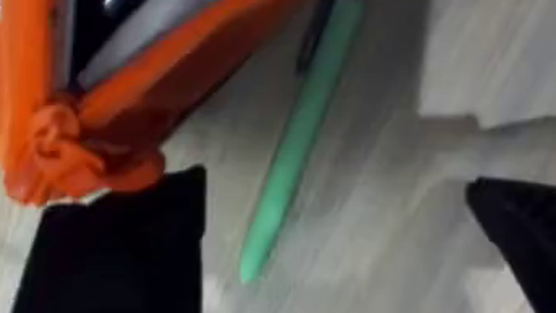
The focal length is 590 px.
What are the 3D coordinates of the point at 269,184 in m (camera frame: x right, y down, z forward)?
(-0.003, 0.010, 0.227)

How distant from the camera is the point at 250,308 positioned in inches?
9.92

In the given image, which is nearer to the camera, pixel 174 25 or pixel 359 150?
pixel 174 25

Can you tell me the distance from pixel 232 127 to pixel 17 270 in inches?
4.20

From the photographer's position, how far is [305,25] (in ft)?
0.679

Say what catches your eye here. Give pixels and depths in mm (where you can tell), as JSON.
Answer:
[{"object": "green pen", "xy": [305, 133], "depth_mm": 219}, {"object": "orange bag", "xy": [120, 12]}]

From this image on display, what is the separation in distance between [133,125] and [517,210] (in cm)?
12.0

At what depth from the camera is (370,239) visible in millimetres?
244

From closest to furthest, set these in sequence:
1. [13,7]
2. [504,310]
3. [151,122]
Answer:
[13,7] < [151,122] < [504,310]

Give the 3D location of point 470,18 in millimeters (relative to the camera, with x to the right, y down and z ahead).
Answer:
(67, -48, 213)

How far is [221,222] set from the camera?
0.769ft

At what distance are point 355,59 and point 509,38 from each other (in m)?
0.054

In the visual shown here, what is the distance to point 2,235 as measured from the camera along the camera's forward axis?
0.740 ft

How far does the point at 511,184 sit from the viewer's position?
199mm

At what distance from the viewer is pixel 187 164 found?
22.2 cm

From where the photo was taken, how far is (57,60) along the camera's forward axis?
0.135 meters

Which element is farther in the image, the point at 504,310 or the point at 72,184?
the point at 504,310

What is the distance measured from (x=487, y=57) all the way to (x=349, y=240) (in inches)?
3.41
